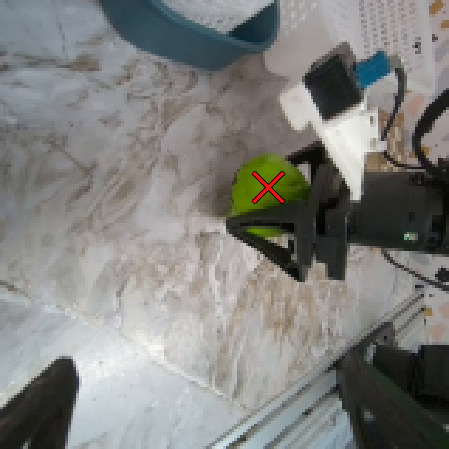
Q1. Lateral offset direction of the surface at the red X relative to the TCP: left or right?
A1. Right

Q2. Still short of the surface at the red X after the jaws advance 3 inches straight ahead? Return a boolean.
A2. True

